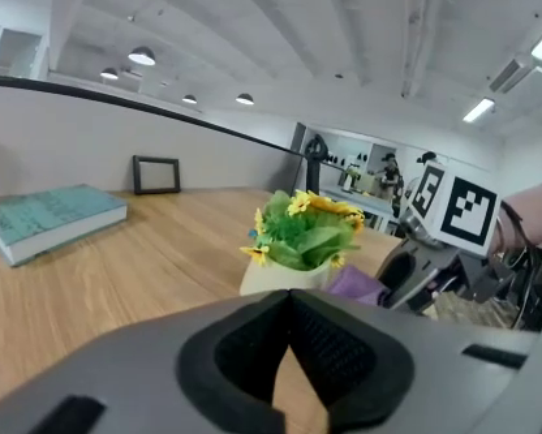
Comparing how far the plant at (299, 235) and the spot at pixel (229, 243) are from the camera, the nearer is the plant at (299, 235).
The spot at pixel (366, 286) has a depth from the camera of 205mm.
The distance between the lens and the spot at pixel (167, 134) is 549mm.
